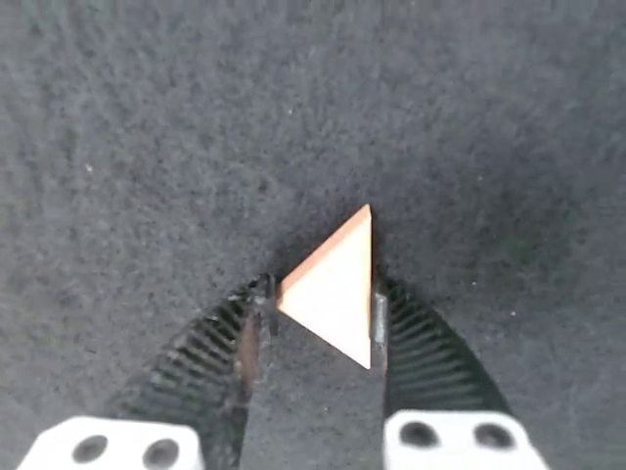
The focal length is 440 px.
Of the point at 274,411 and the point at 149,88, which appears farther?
the point at 274,411

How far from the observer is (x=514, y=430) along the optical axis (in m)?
0.077

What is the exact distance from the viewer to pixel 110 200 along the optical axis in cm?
10.6

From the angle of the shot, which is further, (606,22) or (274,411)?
(274,411)

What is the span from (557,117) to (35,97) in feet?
0.358

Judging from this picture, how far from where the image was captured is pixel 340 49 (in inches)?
3.41

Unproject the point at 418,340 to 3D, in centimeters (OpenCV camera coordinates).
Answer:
(2.5, 2.5, 9.9)

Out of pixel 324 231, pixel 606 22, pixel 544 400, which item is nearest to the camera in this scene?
pixel 606 22

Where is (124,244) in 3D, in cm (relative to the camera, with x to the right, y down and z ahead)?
(-4.6, 0.4, 11.2)

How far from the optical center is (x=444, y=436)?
0.251ft

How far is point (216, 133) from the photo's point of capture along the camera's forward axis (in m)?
0.096

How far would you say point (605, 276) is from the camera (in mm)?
109

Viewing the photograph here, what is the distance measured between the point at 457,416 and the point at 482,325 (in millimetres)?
44

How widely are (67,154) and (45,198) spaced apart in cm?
1.4

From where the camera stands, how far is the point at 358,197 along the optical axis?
10.2 cm

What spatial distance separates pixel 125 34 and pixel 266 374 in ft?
0.318

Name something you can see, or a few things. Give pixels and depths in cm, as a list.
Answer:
- wooden triangle [337, 293]: 11.2 cm

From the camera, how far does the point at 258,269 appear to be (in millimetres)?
114
